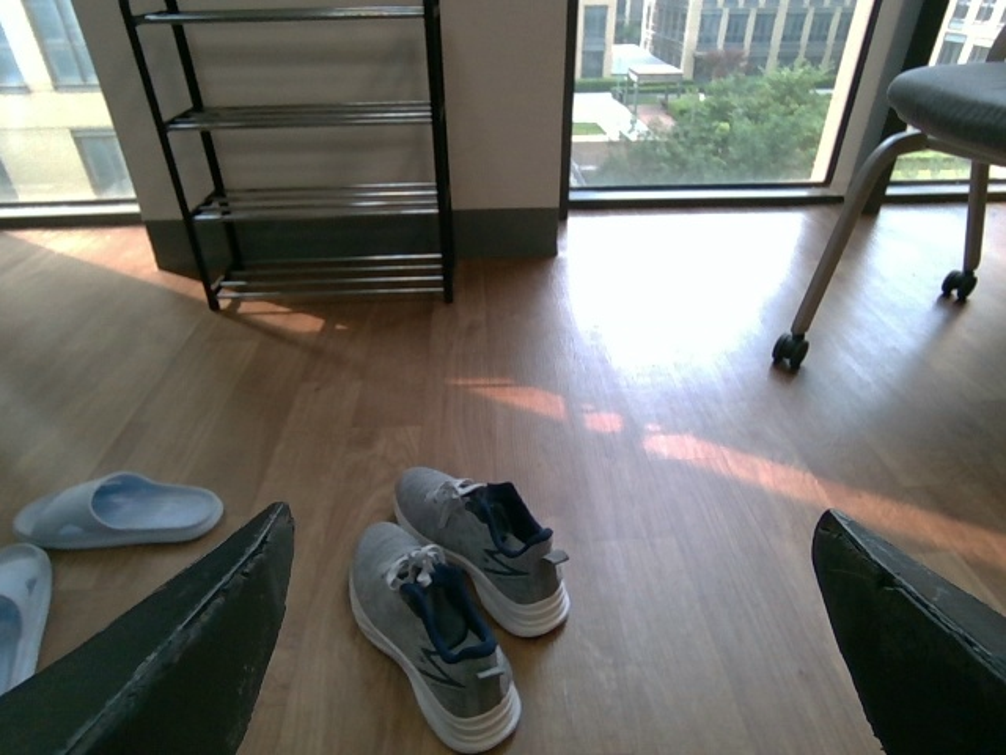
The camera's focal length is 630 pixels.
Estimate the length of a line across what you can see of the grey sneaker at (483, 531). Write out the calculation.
Actual size: about 24.8 cm
Edge pixels: (420, 467), (567, 616)
Size in the image = sqrt((567 - 420)^2 + (616 - 467)^2) = 209 px
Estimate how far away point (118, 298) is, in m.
1.319
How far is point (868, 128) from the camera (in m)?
1.652
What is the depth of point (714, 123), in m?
1.740
